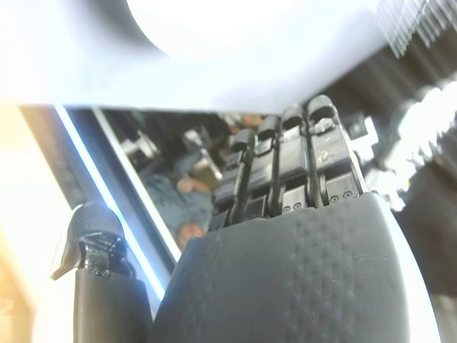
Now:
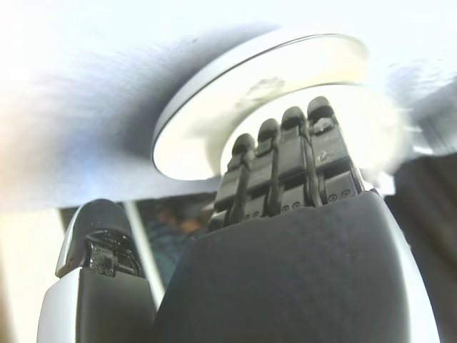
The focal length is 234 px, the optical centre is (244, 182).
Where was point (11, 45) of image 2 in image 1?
out of view
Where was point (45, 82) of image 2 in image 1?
out of view
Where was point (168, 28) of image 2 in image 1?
out of view
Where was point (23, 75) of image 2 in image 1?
out of view
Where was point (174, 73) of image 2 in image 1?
out of view
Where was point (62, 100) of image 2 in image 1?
out of view
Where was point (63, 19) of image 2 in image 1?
out of view
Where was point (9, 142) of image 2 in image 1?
out of view
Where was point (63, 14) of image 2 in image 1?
out of view
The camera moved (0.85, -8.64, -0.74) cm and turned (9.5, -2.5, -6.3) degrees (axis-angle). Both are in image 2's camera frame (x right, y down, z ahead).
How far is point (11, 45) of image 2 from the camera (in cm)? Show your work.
In image 1: out of view, so can't triangulate
Estimated depth ≈ 9.1 cm
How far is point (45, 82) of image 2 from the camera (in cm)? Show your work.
In image 1: out of view, so can't triangulate
Estimated depth ≈ 11.5 cm
